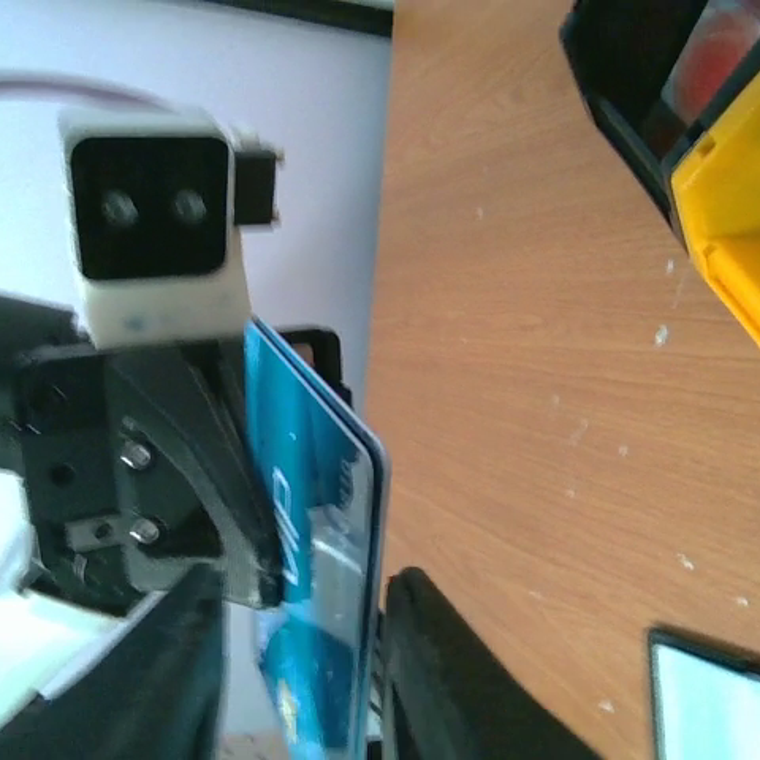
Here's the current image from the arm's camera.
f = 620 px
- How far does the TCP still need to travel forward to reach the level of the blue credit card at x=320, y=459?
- Roughly 0.006 metres
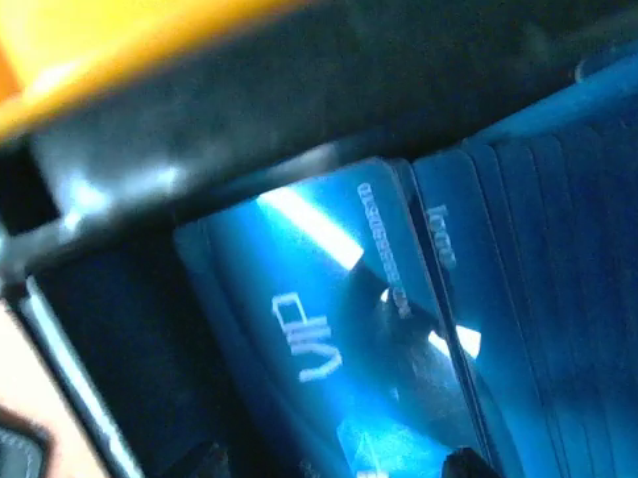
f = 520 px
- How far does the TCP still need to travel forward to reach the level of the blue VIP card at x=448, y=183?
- Roughly 0.027 metres
